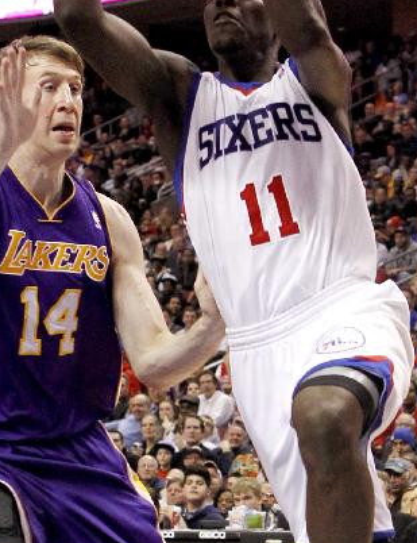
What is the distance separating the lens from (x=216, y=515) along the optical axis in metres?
12.7

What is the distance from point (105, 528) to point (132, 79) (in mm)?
1230

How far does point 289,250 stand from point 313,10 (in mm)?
632

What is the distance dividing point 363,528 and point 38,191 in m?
1.44

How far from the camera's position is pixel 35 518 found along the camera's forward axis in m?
4.36

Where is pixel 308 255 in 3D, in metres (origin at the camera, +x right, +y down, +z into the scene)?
(0.26, -0.04, 4.35)

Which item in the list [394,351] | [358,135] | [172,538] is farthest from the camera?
[358,135]

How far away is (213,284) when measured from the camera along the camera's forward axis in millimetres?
4487

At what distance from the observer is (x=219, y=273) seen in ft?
14.6

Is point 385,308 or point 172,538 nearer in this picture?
point 385,308

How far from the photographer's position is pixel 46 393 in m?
4.58

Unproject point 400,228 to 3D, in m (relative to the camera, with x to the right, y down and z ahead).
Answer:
(2.20, -0.49, 19.23)

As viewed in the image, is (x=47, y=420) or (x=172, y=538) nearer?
(x=47, y=420)

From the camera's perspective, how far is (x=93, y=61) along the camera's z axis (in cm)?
459

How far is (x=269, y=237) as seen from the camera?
172 inches

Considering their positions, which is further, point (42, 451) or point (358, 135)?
point (358, 135)

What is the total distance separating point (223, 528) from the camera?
12.3 m

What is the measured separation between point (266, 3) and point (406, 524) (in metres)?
7.54

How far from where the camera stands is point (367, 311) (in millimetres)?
4293

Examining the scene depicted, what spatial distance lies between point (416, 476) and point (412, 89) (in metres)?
13.2

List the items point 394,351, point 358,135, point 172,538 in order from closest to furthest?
1. point 394,351
2. point 172,538
3. point 358,135

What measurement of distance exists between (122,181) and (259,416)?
21135 millimetres

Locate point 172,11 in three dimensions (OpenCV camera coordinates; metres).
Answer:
(-0.67, -4.74, 30.81)
